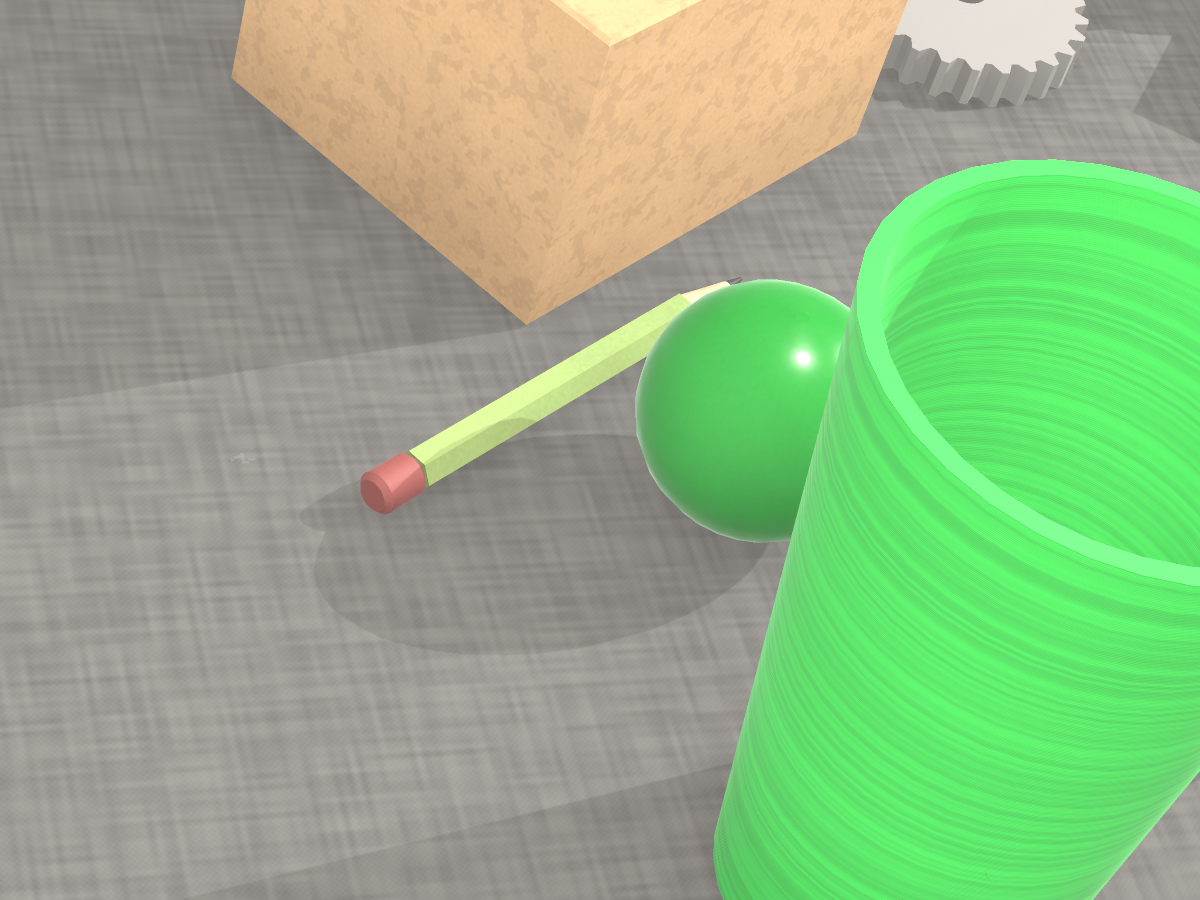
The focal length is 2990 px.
- the pencil at 520,407 observed depth (centimetres): 49.5
- estimated 3D distance, the spot at 558,188 to the pencil at 520,407 (centimetres): 3.7
- farther one between the spot at 725,806 and the spot at 843,298: spot at 843,298
- spatial distance the spot at 449,18 to the ball at 740,404 (centimetres): 8.6
- closer to viewer the ball at 740,404 vs the spot at 1035,681: spot at 1035,681
- lens-to-spot at 248,762 distance (centimetres): 44.1
- measured depth of the spot at 558,188 (centimetres): 49.7
